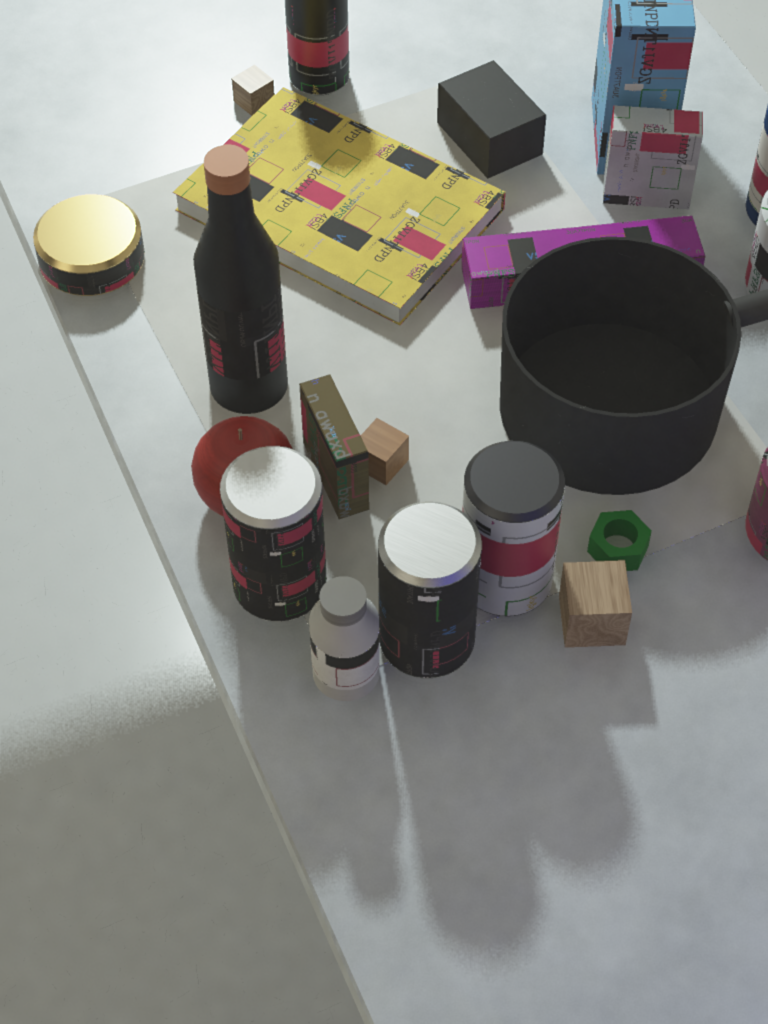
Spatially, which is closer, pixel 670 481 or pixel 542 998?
pixel 542 998

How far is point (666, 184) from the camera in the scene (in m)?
1.464

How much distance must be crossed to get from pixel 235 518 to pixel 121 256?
33.9 cm

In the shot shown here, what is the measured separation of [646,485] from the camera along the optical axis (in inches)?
51.67

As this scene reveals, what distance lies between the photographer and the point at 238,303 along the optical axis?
1.261 meters

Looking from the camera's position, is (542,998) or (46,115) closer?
(542,998)

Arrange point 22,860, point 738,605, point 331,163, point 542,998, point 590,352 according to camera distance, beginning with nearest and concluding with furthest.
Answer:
point 542,998
point 738,605
point 590,352
point 331,163
point 22,860

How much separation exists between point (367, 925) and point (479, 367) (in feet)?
1.506

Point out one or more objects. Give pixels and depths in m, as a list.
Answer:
- book (353,204): 1.460 m
- can (89,245): 1.416 m

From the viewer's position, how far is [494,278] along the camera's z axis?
1.396 m

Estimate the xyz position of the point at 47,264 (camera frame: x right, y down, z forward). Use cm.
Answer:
(-26.3, -19.3, 141.3)

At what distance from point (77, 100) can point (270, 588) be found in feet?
1.863

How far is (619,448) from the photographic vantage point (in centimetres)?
127.0

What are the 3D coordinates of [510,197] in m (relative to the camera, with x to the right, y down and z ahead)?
(0.105, -0.260, 1.493)

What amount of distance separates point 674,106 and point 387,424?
0.370m

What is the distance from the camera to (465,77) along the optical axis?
1.511 m

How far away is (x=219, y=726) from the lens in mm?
2000

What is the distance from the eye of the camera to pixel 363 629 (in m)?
1.164
